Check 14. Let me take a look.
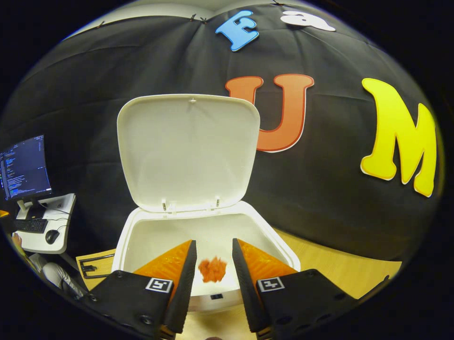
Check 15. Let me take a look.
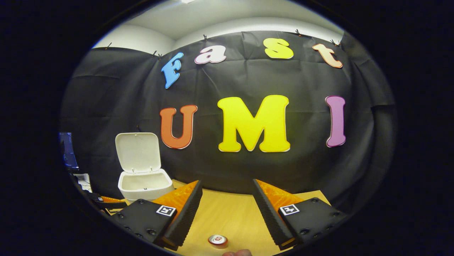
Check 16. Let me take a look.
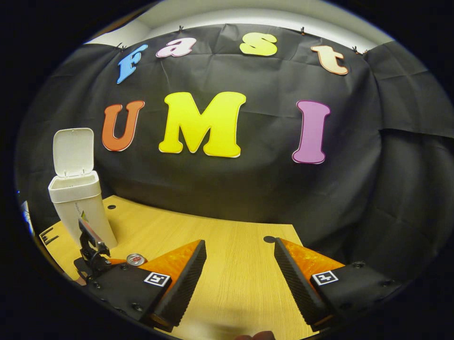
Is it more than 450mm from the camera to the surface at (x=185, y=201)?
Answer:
Yep
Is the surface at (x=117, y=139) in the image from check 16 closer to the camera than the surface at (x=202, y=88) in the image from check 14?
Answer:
Nope
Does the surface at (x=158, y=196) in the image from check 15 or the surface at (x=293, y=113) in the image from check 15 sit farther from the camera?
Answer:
The surface at (x=293, y=113) in the image from check 15
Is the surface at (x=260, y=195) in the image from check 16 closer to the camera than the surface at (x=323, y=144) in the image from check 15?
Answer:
Nope
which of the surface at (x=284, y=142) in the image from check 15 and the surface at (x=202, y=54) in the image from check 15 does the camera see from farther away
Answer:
The surface at (x=202, y=54) in the image from check 15
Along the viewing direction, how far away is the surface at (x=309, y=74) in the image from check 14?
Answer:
305mm
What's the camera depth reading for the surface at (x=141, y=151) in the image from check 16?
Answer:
653mm
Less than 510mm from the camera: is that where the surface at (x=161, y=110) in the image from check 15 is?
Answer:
Nope
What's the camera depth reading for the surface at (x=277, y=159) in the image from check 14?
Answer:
446mm
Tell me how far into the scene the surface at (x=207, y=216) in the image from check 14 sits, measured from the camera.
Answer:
241mm
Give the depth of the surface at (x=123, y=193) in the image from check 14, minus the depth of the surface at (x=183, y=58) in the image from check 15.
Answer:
103mm
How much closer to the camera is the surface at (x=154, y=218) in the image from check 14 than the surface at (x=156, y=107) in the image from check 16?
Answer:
401mm
